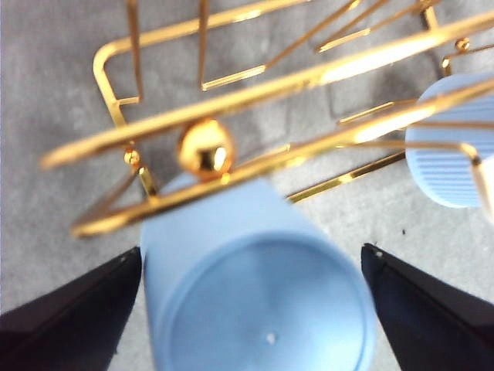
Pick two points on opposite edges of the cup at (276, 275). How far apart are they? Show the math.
Actual size ≈ 7.1 cm
Edge pixels: (144, 275), (362, 275)
Size in pixels = 362 - 144 = 218 px
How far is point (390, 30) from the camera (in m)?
0.254
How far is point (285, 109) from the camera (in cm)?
24.1
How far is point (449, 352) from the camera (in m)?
0.085
